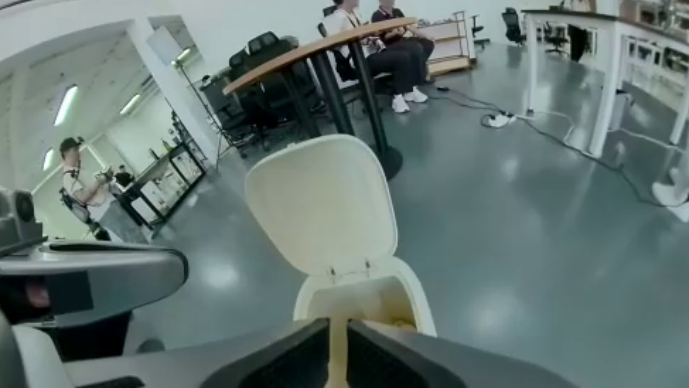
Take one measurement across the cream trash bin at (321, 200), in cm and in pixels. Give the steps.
Physical size ≈ 21.0 cm
Edge pixels: (295, 301), (412, 271)
Size in the image = √((412 - 295)² + (301 - 271)²) = 121 px
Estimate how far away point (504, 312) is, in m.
0.54
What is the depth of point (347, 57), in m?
1.80
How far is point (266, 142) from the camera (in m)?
2.49
